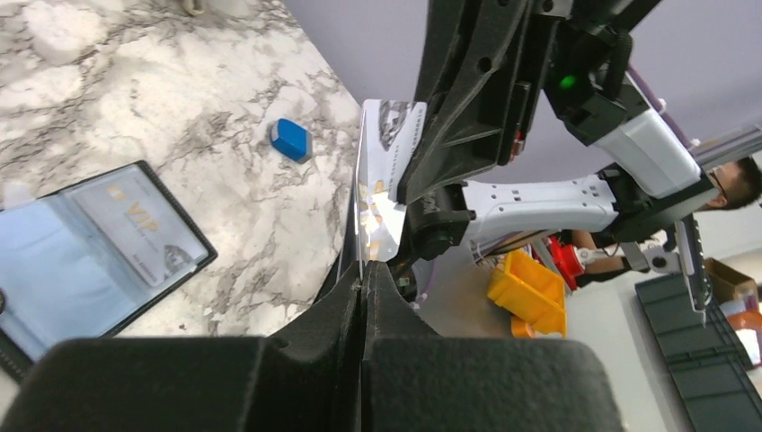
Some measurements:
[request] What's the physical length of the silver credit card near 119,200? Use a full sentence.
[reply] The real-world length of the silver credit card near 119,200 comes to approximately 9.5 cm.
